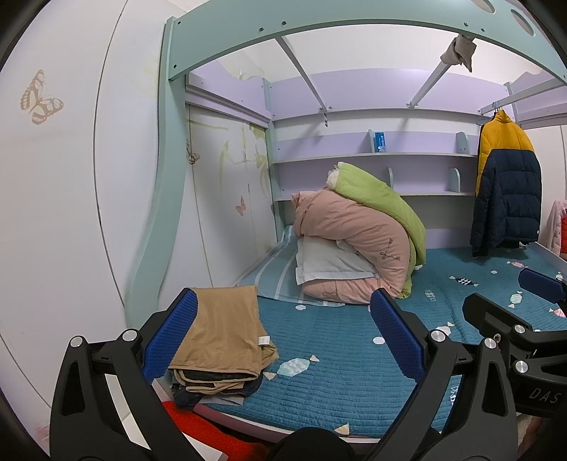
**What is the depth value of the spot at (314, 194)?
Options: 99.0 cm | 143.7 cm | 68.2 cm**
99.0 cm

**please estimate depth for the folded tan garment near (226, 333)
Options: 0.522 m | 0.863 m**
0.522 m

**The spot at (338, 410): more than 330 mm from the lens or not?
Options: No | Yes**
Yes

